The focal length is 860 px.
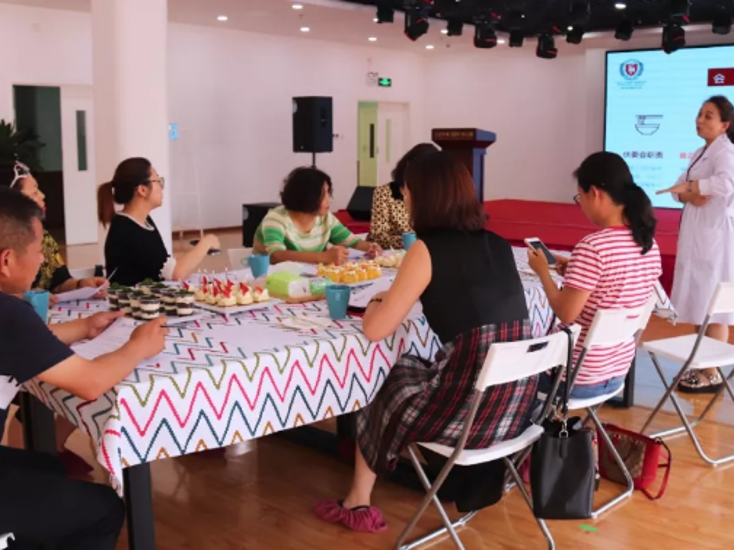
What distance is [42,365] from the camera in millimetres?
1892

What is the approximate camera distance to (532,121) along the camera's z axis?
14387 mm

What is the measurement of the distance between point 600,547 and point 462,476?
56cm

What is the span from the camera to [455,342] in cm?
262

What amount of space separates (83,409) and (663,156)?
35.6ft

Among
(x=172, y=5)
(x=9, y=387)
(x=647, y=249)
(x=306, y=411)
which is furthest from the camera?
(x=172, y=5)

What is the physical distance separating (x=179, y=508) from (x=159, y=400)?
1.17 meters

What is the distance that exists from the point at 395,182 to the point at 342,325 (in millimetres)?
1832

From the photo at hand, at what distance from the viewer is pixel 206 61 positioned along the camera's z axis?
39.6 ft

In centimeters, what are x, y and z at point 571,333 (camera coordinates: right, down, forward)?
(63, 18, 265)

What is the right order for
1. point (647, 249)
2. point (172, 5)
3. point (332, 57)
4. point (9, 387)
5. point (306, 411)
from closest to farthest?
point (9, 387) → point (306, 411) → point (647, 249) → point (172, 5) → point (332, 57)

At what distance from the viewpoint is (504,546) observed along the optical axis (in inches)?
115

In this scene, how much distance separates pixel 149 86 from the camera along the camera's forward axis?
7.22 metres

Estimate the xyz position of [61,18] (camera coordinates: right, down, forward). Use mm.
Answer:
(-3666, -3089, 10313)

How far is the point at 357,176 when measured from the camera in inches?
582

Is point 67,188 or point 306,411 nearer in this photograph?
point 306,411

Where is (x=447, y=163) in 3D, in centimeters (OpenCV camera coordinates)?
(25, -35, 268)

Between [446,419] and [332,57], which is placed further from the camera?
[332,57]

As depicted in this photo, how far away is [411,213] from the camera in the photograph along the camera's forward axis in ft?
8.91

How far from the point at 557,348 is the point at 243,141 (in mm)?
10715

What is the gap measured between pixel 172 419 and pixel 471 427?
884mm

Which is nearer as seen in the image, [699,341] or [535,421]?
[535,421]

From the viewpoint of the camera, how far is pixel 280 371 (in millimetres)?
2460
